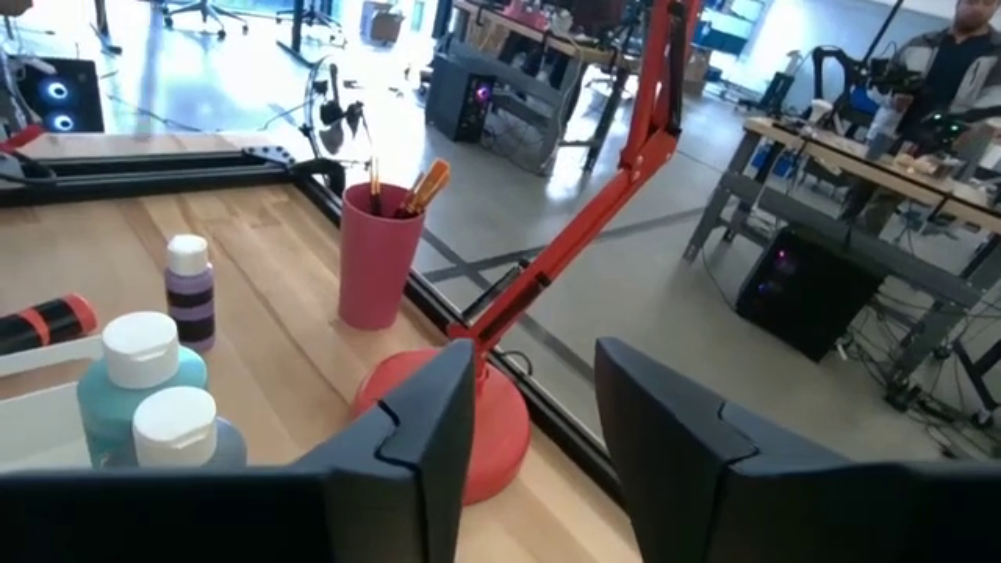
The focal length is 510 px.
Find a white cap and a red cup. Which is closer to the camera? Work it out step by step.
White cap: pixel (175, 413), depth ≈ 19.0 cm
Red cup: pixel (380, 240), depth ≈ 44.7 cm
Compare the depths: 19.0 < 44.7
Closer to the camera: white cap
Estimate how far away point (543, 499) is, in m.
0.40
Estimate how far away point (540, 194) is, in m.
3.27
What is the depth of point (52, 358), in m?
0.30
